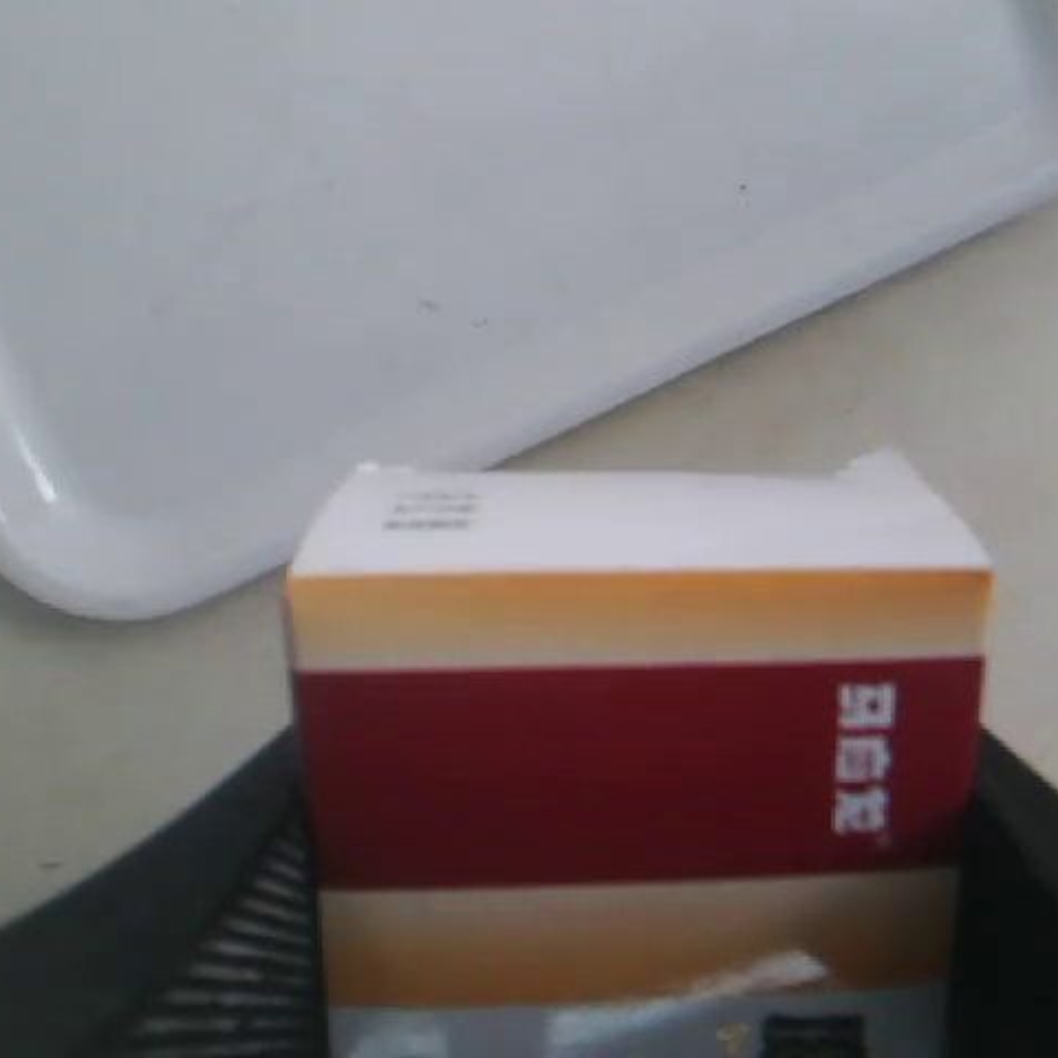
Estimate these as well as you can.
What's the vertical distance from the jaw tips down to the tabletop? About 0.115 m.
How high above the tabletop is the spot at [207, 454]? About 0.000 m.
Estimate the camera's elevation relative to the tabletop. About 0.232 m.
